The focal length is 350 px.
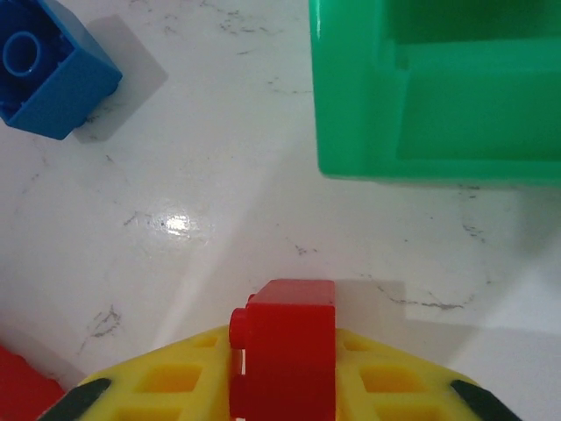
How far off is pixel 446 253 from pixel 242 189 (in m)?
0.062

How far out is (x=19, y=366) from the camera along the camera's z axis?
116 millimetres

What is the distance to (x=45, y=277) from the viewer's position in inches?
4.82

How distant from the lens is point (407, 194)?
0.098 m

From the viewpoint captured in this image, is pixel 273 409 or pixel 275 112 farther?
pixel 275 112

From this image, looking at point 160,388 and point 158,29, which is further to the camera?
point 158,29

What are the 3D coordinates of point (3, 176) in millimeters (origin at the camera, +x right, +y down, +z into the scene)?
(-103, -14, 127)

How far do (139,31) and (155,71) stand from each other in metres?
0.016

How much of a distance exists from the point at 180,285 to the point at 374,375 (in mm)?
67

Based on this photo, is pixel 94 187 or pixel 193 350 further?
pixel 94 187

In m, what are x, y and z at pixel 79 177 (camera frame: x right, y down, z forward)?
(-0.071, -0.013, 0.120)

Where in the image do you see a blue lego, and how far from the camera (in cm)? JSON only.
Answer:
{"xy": [53, 74], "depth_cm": 9.5}

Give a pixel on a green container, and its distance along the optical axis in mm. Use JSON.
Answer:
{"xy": [438, 97], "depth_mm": 57}

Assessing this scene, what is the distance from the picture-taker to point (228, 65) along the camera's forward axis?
11.0 cm

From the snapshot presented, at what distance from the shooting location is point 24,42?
10.1 cm

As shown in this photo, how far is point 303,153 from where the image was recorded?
4.12 inches

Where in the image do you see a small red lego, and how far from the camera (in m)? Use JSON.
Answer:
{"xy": [289, 337], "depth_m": 0.070}

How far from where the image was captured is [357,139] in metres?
0.065

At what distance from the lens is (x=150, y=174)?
11.5cm
